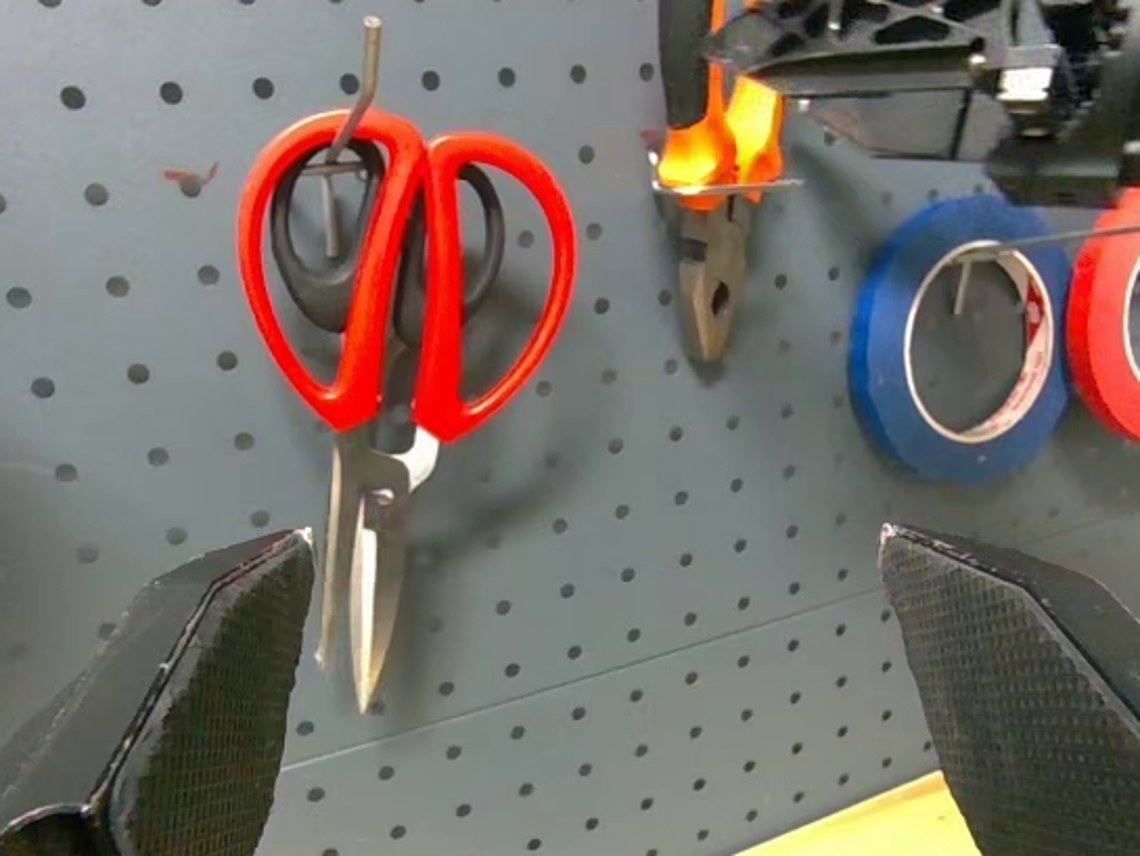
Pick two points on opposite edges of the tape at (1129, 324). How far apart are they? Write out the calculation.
Real span ~ 8.2 cm
Edge pixels: (1129, 235), (1129, 438)
Apparent span = 438 - 235 = 203 px
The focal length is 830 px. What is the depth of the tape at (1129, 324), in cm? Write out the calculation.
Distance = focal length * real span / apparent span = 830 * 8.2 / 203 = 33.5 cm
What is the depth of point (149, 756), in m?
0.063
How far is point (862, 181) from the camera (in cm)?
30.8
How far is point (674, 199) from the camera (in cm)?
27.9
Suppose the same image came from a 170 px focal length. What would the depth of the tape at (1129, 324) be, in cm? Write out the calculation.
Distance = focal length * real span / apparent span = 170 * 8.2 / 203 = 6.9 cm
